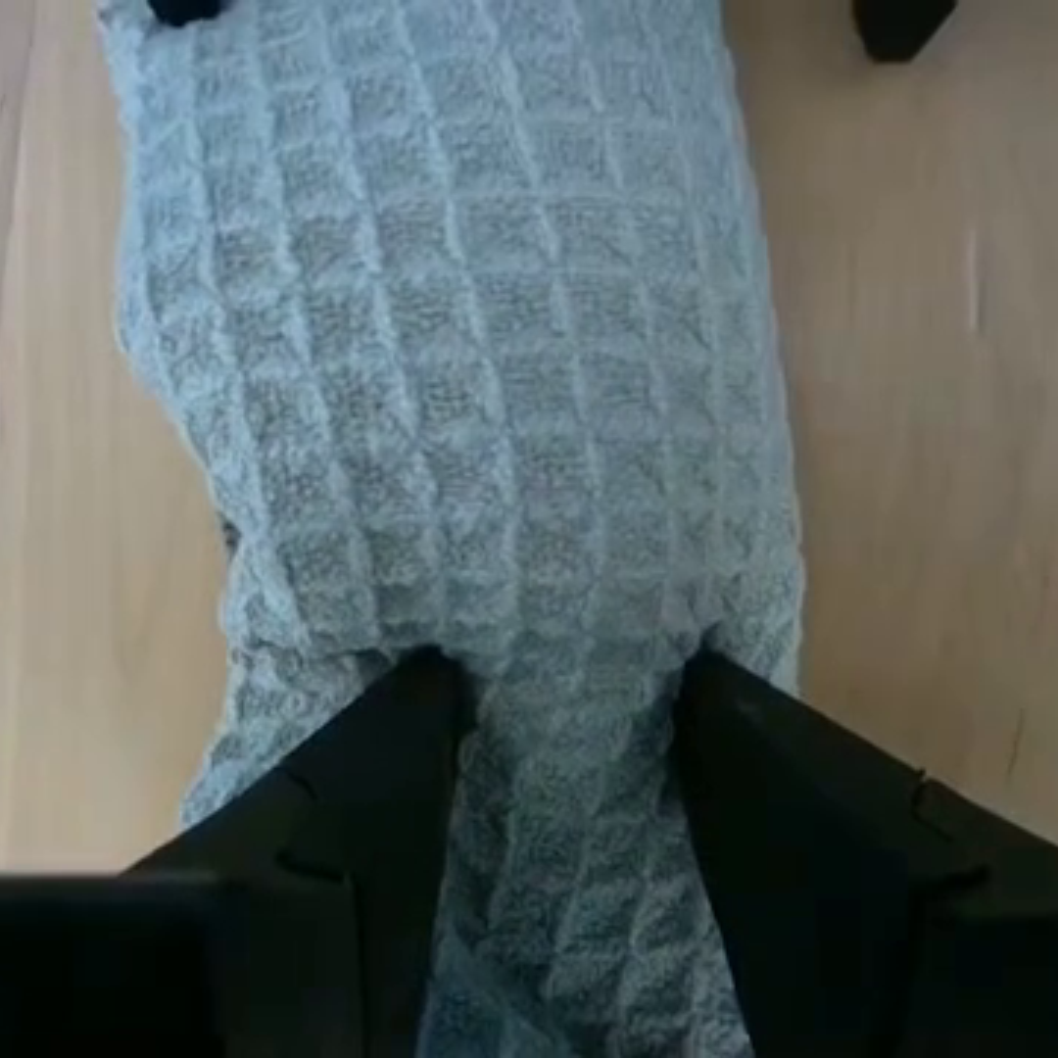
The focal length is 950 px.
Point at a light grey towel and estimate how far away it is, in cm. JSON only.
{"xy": [471, 354], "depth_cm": 9.1}
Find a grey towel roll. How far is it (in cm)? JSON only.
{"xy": [559, 692], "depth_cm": 9.4}
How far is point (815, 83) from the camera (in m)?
0.11
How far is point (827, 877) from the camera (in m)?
0.07
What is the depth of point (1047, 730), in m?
0.10
